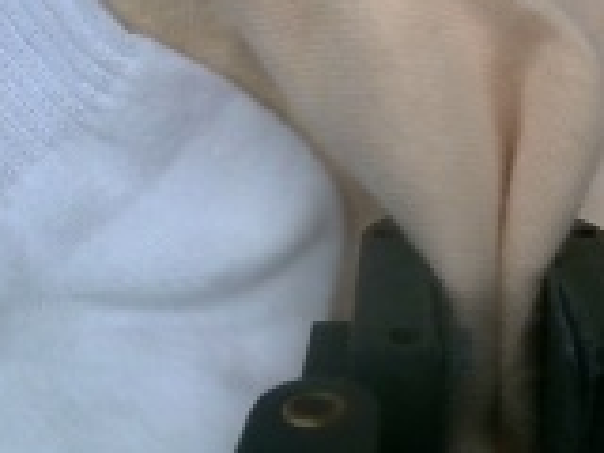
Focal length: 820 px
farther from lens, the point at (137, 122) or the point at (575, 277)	the point at (137, 122)
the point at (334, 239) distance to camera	0.124 m
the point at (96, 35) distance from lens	0.119 m
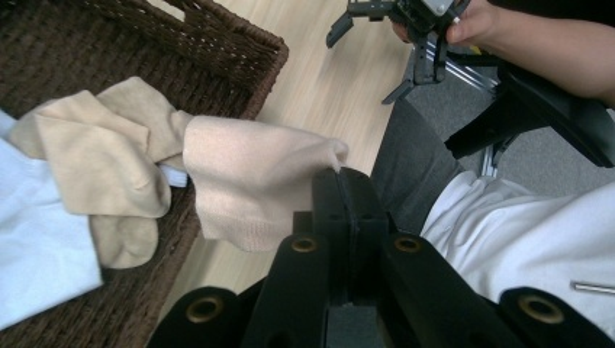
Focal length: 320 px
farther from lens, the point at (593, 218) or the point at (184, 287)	the point at (593, 218)
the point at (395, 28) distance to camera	0.371 m
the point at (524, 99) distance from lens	0.458 m
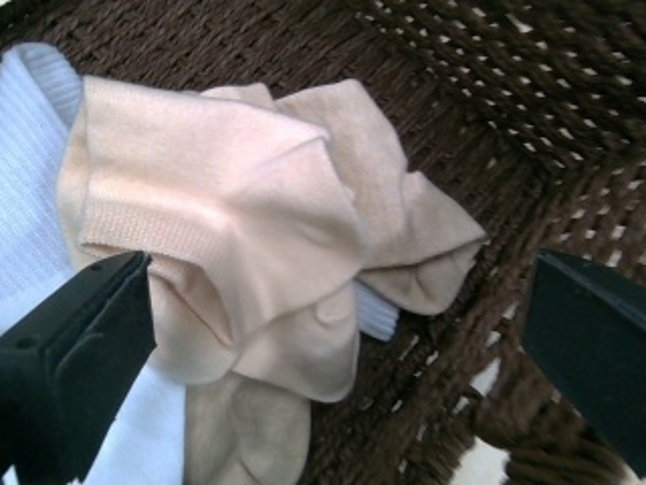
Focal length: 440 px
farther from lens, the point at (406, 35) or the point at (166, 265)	the point at (406, 35)
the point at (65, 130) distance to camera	0.158 m
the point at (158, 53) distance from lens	0.205 m
